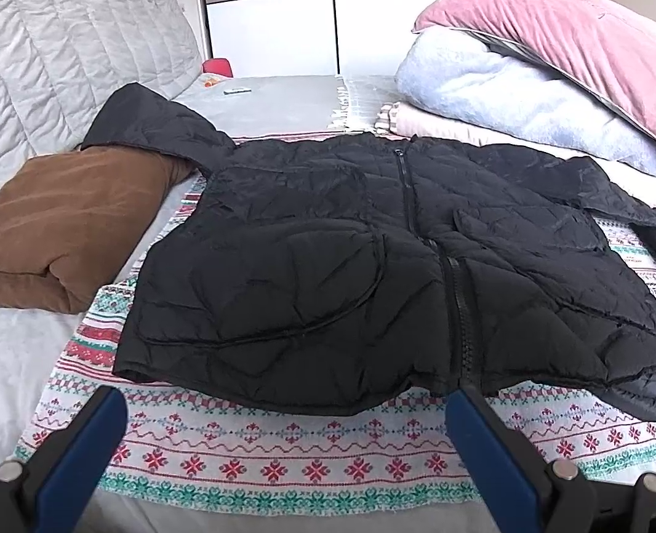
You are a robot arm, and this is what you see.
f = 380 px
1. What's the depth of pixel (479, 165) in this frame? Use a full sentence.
Along the camera's viewing axis, pixel (479, 165) is 606 millimeters out.
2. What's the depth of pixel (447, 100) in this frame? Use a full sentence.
Along the camera's viewing axis, pixel (447, 100) is 695 millimeters out.
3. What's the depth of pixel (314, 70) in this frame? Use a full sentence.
Along the camera's viewing axis, pixel (314, 70) is 2120 millimeters out.
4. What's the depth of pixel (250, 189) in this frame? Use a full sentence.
Along the camera's viewing axis, pixel (250, 189) is 485 millimeters out.
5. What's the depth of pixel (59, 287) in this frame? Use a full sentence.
Along the camera's viewing axis, pixel (59, 287) is 352 millimeters out.
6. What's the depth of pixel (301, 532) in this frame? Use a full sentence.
Along the camera's viewing axis, pixel (301, 532) is 198 millimeters out.
